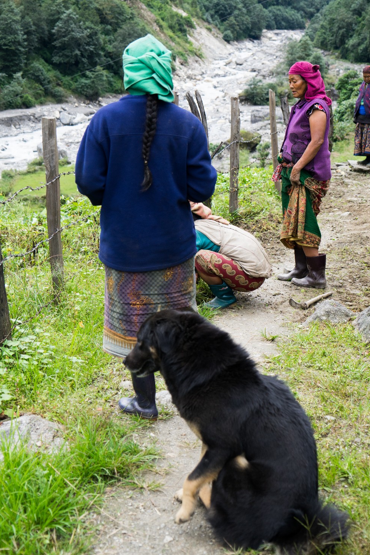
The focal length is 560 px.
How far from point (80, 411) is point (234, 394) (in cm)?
108

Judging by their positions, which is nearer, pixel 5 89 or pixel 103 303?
pixel 103 303

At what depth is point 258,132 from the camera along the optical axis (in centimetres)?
2517

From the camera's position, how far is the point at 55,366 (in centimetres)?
353

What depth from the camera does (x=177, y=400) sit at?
2.37 metres

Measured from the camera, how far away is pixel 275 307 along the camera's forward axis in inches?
193

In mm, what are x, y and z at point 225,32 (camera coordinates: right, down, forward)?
(5029, -30285, 67262)

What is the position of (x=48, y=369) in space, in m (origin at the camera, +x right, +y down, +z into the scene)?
(-0.85, 0.57, 3.51)

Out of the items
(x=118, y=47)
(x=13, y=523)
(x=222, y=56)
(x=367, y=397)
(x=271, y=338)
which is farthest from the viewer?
(x=222, y=56)

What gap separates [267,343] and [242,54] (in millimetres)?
62599

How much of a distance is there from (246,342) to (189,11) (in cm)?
6817

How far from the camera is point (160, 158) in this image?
250 centimetres

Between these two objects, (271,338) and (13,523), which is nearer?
(13,523)

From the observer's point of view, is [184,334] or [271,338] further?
[271,338]

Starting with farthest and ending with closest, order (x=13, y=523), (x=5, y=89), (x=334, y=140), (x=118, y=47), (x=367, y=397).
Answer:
1. (x=118, y=47)
2. (x=5, y=89)
3. (x=334, y=140)
4. (x=367, y=397)
5. (x=13, y=523)

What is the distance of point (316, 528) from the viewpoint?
7.00 feet

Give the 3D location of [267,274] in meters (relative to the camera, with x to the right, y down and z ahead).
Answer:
(0.69, -0.03, 4.65)

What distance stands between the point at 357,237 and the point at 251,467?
4948mm

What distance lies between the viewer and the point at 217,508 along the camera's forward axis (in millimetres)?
2273

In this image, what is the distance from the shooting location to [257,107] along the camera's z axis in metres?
34.1

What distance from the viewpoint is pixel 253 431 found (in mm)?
2240

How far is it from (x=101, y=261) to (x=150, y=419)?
3.11 feet

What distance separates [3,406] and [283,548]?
5.71ft
